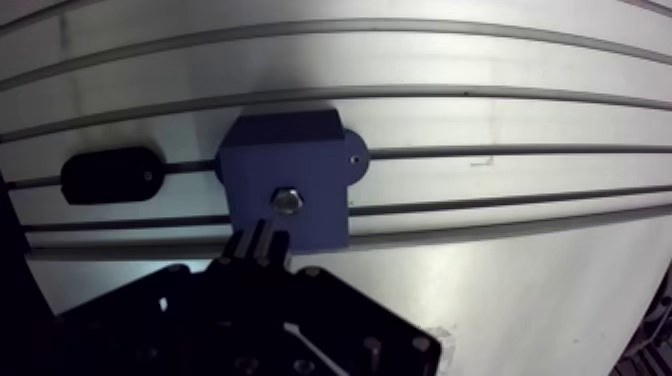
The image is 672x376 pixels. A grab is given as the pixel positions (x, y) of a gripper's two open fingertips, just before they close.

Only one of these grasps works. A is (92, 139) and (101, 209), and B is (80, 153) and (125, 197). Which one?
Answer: A

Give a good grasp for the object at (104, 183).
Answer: [[92, 139], [110, 209]]

